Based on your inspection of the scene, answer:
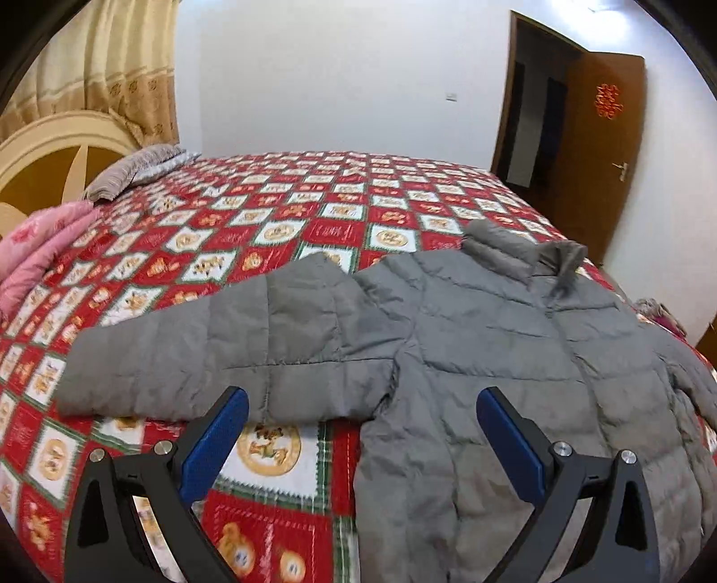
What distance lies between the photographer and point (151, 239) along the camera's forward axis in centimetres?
41.6

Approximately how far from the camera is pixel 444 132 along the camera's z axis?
1741mm

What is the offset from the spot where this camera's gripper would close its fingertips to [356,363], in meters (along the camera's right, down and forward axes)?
(-0.004, 0.007, 0.081)

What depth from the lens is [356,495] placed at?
0.142 meters

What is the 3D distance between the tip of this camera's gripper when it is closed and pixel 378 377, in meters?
0.077

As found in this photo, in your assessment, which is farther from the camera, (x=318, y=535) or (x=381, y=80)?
(x=381, y=80)

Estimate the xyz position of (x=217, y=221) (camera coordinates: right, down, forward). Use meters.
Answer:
(-0.289, -0.174, 0.477)

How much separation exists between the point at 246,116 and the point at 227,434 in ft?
7.670

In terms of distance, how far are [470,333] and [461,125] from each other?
2.136m

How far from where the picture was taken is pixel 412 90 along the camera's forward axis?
5.023ft

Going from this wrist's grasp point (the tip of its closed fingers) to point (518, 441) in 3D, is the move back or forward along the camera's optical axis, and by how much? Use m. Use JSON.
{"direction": "back", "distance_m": 0.060}

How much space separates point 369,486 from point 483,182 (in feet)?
3.385

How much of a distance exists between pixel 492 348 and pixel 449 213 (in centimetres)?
41.2

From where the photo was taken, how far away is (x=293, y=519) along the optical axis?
0.452 ft

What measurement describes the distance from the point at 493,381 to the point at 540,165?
4.173 meters

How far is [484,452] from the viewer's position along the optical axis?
0.165 meters

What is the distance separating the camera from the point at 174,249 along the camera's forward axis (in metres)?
0.397

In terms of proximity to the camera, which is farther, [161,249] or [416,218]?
[416,218]

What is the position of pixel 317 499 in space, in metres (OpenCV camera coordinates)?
(-0.030, 0.127, 0.151)

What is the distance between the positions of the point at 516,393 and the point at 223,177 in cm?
92.5

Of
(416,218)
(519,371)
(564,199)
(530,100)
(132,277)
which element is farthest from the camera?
(530,100)

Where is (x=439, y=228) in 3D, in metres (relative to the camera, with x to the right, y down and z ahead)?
(0.144, -0.150, 0.486)

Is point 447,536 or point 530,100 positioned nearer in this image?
point 447,536

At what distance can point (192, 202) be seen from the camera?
0.567 meters

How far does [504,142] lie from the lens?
9.429ft

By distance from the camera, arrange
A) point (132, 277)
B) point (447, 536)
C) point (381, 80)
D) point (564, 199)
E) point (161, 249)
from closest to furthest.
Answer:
point (447, 536) < point (132, 277) < point (161, 249) < point (381, 80) < point (564, 199)

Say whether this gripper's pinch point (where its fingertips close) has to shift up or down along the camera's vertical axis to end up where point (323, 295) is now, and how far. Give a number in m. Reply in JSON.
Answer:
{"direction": "up", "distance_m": 0.047}
